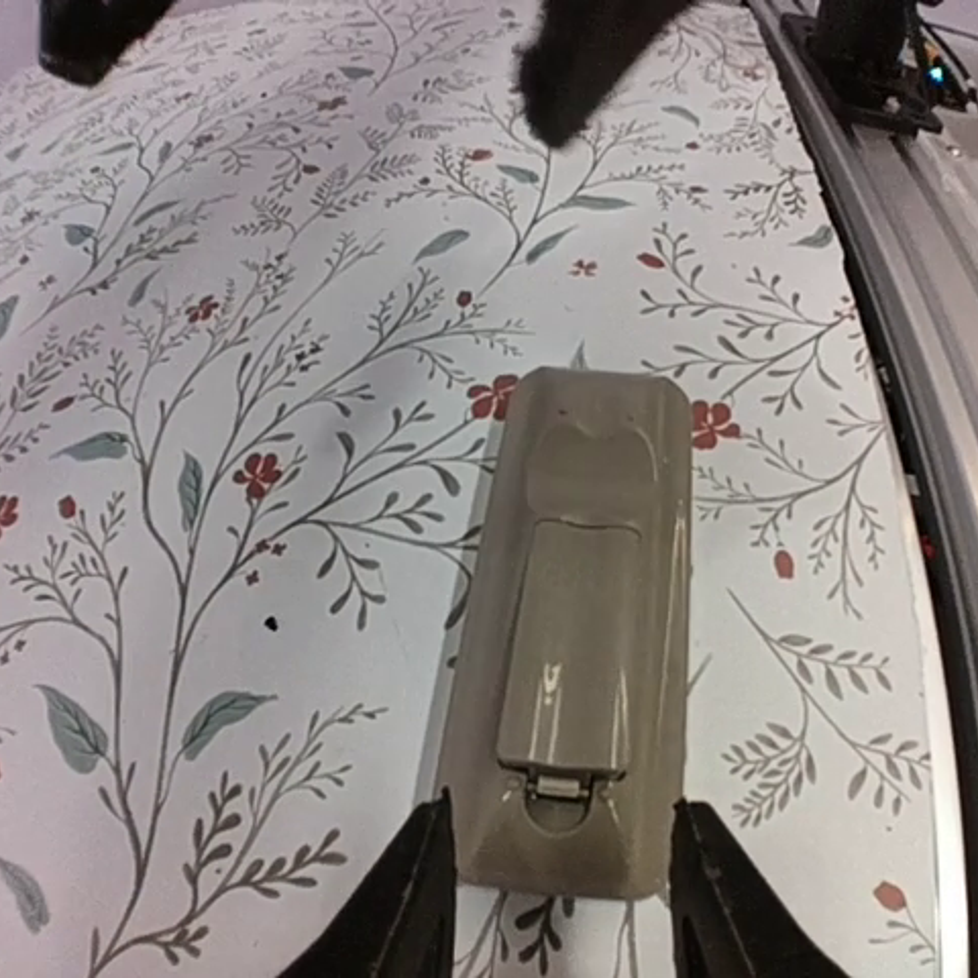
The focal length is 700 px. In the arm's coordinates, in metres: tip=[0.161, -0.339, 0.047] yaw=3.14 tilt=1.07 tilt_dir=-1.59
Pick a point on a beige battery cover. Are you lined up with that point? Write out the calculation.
Beige battery cover: at (561, 763)
Going straight down, the gripper lands at: (561, 846)
Error right in the image ≈ 0.000 m
Error up in the image ≈ 0.015 m
Image right, in the arm's axes = (cos(yaw), sin(yaw)) = (cos(3.14), sin(3.14)) = (-1.000, 0.002)
Image up, in the arm's axes = (-sin(yaw), cos(yaw)) = (-0.002, -1.000)
Move = error right * image right + error up * image up = 0.000 * (-1.000, 0.002) + 0.015 * (-0.002, -1.000) = (0.000, -0.015) m
Goal = tip + move = (0.161, -0.339) + (0.000, -0.015) = (0.161, -0.354) m
Distance to move = sqrt(0.000^2 + (-0.015)^2) = 0.015 m
Lined up (within 0.02 m)? 0.015 < 0.02, so yes
